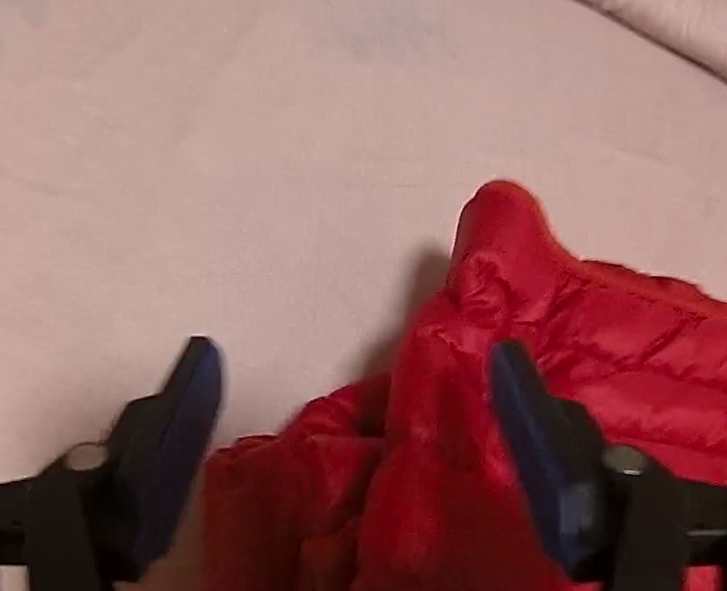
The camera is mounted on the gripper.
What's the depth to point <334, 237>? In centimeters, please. 25.6 centimeters
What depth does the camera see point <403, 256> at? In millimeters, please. 262 millimeters
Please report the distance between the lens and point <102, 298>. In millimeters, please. 206 millimeters
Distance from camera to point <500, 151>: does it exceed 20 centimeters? Yes
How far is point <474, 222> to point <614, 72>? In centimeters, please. 35.6 centimeters
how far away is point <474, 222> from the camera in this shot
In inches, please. 7.3 inches
